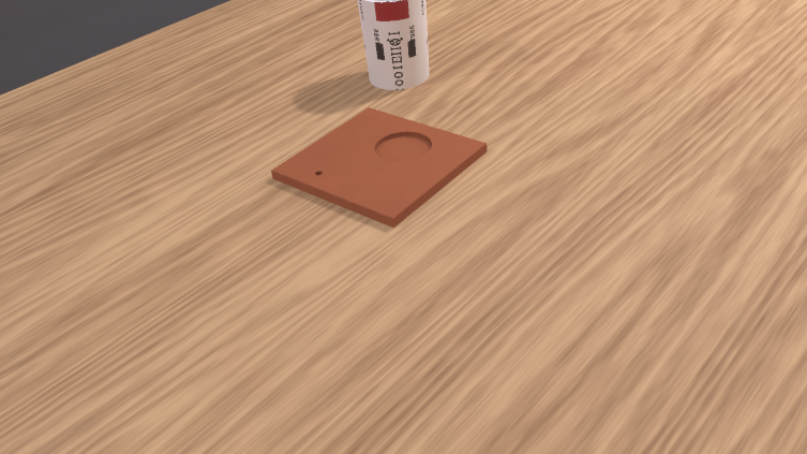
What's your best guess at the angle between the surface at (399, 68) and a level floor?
88 deg.

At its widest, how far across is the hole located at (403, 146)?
44mm.

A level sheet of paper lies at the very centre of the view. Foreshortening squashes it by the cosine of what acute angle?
54 deg.

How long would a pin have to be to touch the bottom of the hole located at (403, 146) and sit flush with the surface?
4mm.

